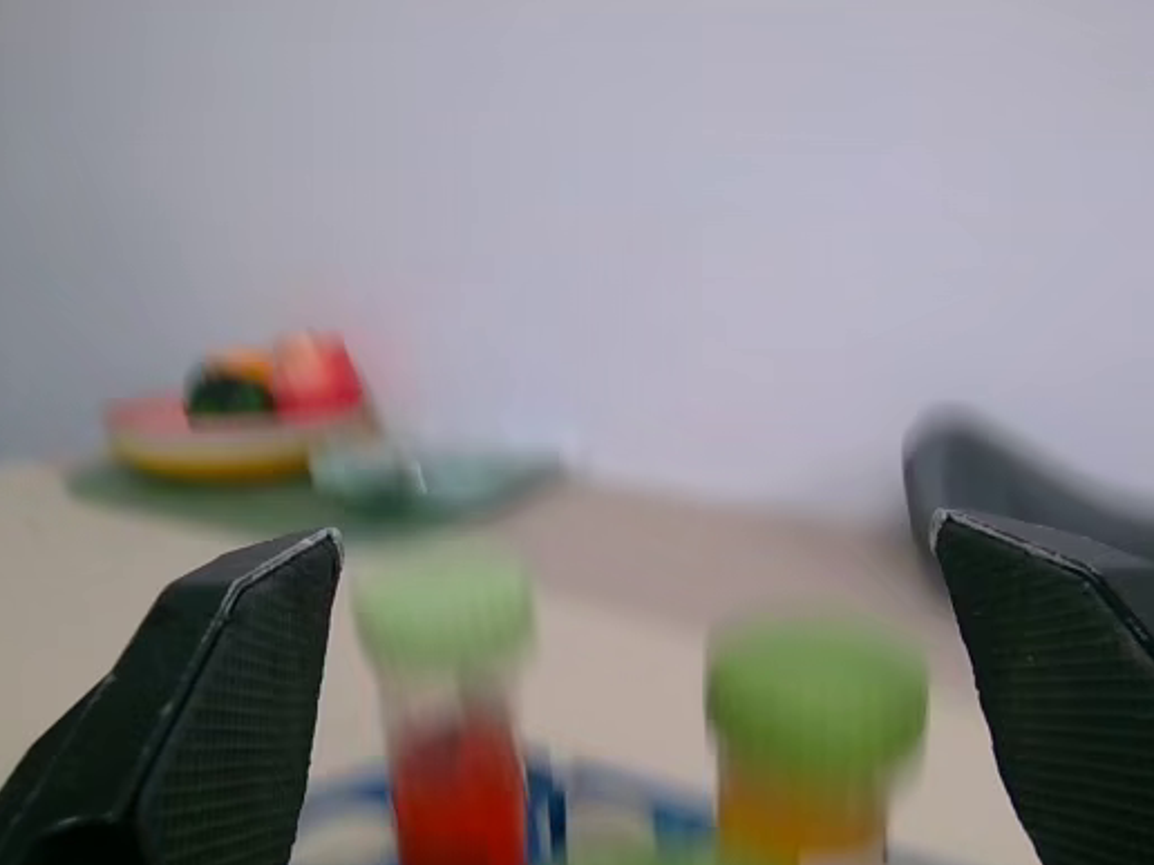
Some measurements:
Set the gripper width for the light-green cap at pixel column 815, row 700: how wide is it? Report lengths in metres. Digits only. 0.031
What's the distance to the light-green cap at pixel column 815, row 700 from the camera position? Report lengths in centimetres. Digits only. 12.5
